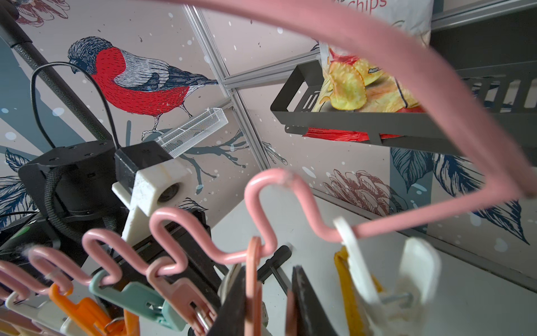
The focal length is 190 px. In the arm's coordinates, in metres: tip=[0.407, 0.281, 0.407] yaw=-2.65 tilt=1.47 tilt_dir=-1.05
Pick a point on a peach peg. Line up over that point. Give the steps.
Peach peg: at (253, 270)
Going straight down, the gripper lands at: (270, 273)
Gap right in the picture: about -0.004 m
Gap up in the picture: about -0.005 m
Picture right, in the arm's axes = (cos(yaw), sin(yaw)) = (cos(-2.65), sin(-2.65)) = (-0.882, -0.472)
Picture up, in the arm's axes = (-sin(yaw), cos(yaw)) = (0.472, -0.882)
Move = gap right * picture right + gap up * picture up = -0.004 * (-0.882, -0.472) + (-0.005) * (0.472, -0.882) = (0.001, 0.006) m
New position = tip + move = (0.407, 0.281) + (0.001, 0.006) = (0.408, 0.287) m
Length of the move = sqrt(0.001^2 + 0.006^2) = 0.006 m
Lined up to begin with (within 0.02 m)? 0.006 < 0.02, so yes
